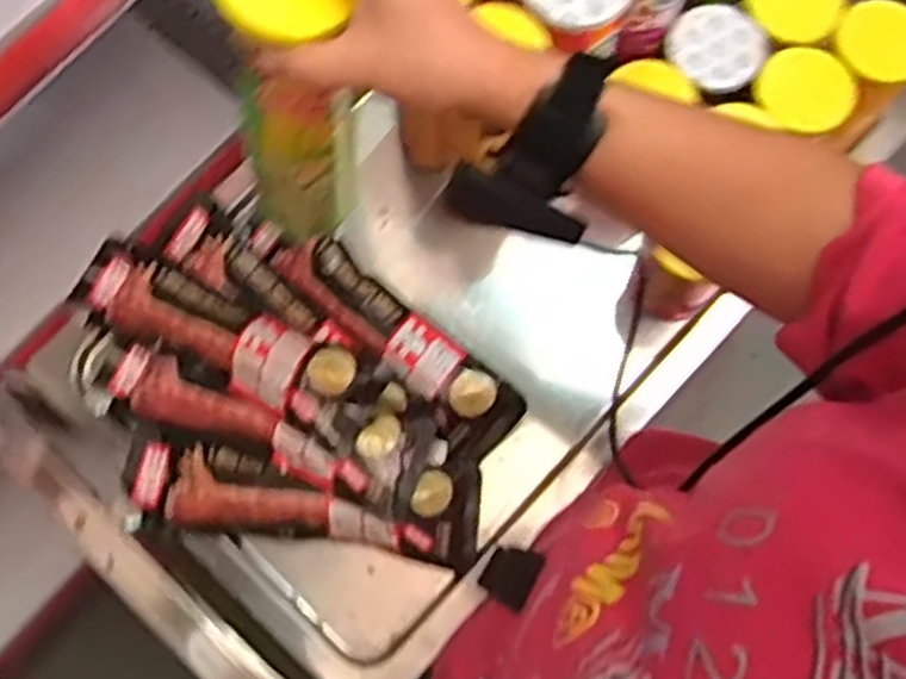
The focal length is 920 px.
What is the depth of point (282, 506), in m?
0.679
